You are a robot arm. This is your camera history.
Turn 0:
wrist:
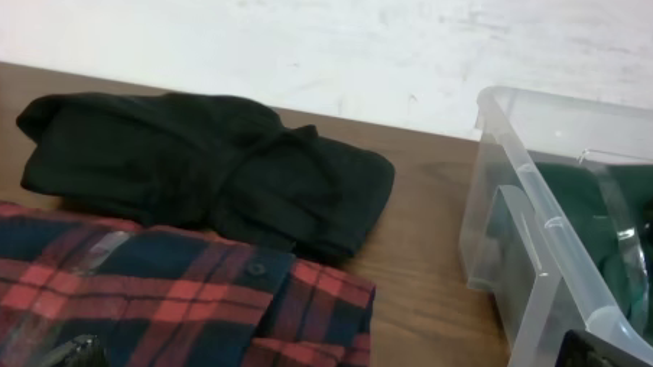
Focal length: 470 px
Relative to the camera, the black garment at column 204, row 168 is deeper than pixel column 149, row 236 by 0.073 metres.
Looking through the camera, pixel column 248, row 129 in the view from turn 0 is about 0.414 metres away.
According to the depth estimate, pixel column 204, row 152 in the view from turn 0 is 0.354 metres from the camera.
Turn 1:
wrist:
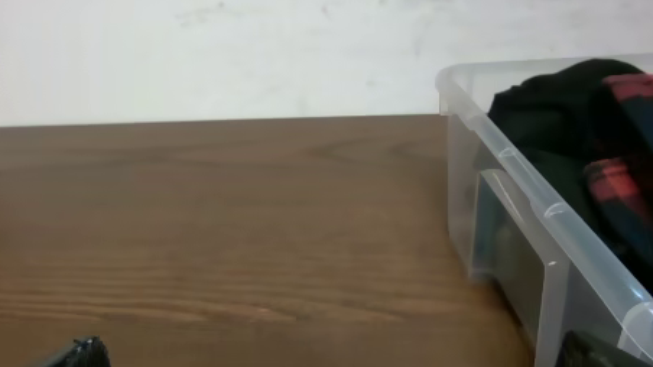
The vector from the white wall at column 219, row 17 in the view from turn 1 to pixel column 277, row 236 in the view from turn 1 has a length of 0.296 metres.
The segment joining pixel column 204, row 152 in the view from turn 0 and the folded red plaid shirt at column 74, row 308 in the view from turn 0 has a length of 0.161 metres.
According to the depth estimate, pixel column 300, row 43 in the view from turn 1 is 0.567 metres from the camera.
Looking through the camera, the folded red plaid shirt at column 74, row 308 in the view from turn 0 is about 0.219 metres away.
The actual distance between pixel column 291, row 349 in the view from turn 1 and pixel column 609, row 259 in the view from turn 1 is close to 0.198 metres.
